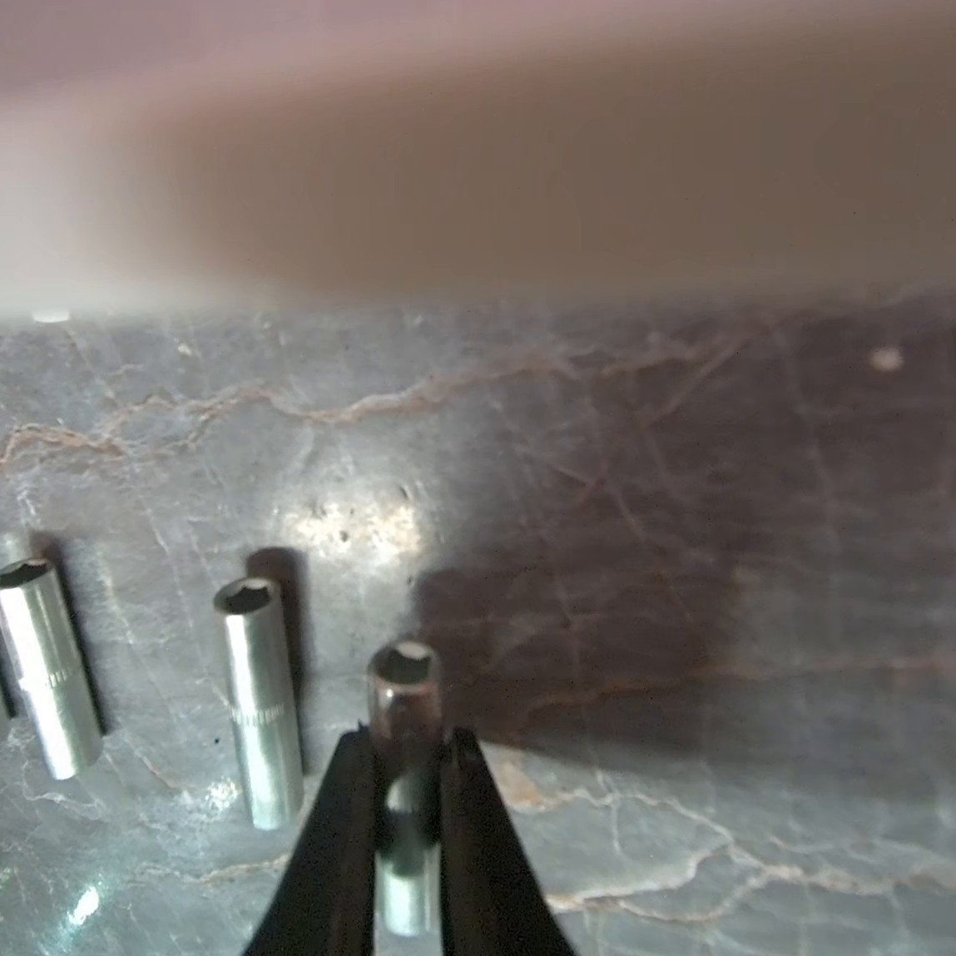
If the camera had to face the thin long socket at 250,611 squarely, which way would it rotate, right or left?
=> Left
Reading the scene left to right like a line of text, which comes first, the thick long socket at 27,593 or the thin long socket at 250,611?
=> The thick long socket
